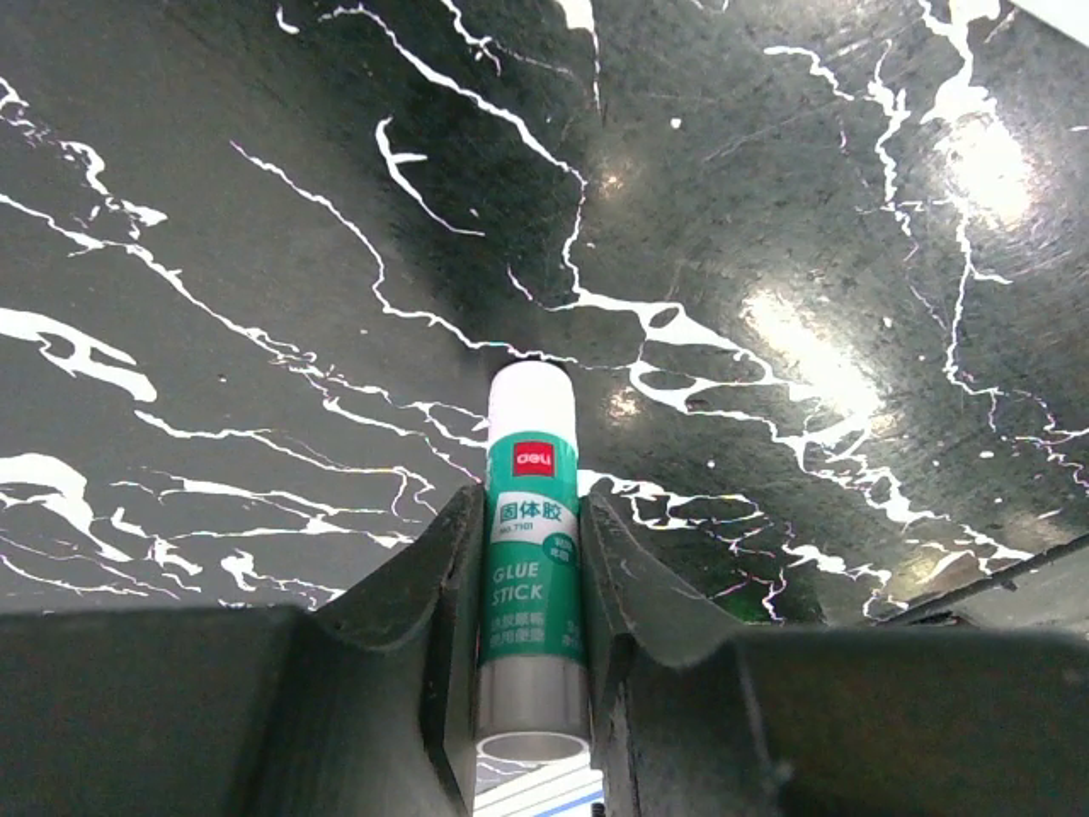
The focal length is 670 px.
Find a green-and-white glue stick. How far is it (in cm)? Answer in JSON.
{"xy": [531, 705], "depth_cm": 10.3}
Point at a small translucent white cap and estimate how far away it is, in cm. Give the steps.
Location: (531, 399)
Opposite edges: (489, 405), (574, 405)
Apparent size = 574 - 489 = 85 px
True size ≈ 1.9 cm
Distance from the camera = focal length * true size / apparent size = 670 * 1.9 / 85 = 15.0 cm
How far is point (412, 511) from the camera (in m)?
0.192
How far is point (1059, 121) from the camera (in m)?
0.122
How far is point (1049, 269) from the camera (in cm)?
14.7
